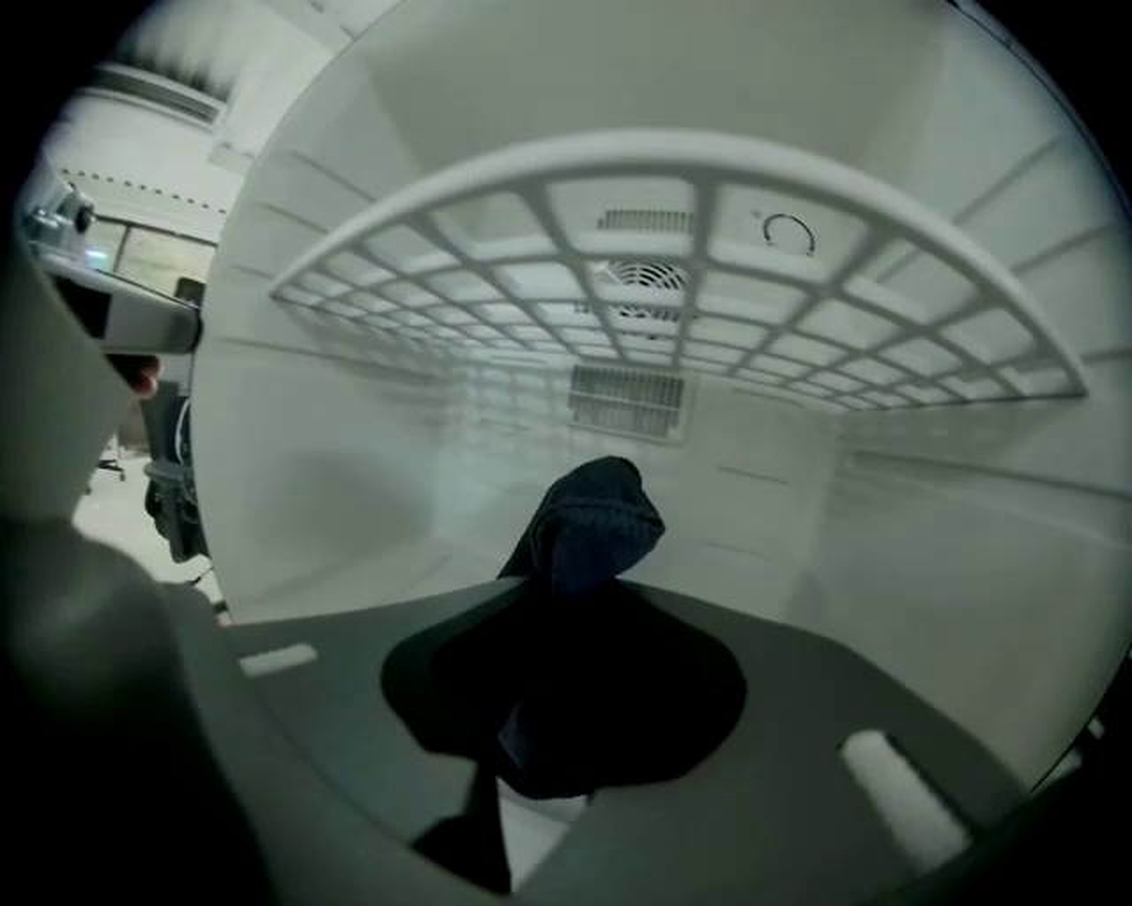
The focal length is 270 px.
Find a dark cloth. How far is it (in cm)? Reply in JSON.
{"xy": [595, 524], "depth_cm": 9.5}
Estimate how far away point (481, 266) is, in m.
0.08
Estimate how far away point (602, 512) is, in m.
0.10
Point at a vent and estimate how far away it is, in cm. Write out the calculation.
Pixel: (639, 404)
Opposite edges: (570, 395), (684, 411)
Span in the image = √((684 - 570)² + (411 - 395)²) = 115 px
True span ≈ 9.2 cm
Distance from the camera = focal length × true span / span in the image = 270 × 9.2 / 115 = 21.6 cm
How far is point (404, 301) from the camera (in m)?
0.12
